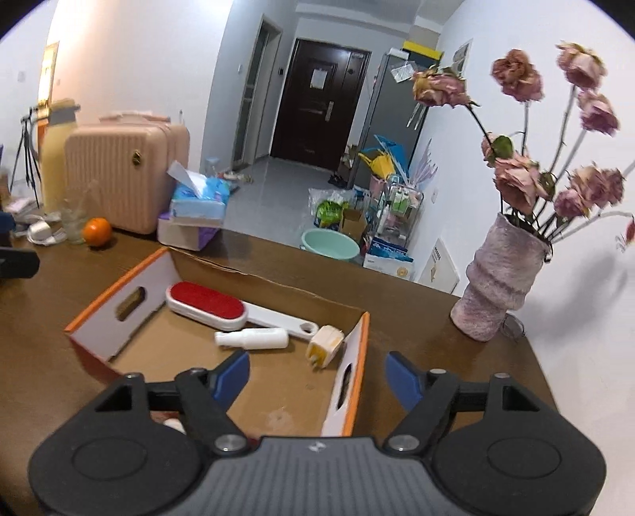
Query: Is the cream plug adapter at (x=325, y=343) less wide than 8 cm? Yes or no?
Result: yes
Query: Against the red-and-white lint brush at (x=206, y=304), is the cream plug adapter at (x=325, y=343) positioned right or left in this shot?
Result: right
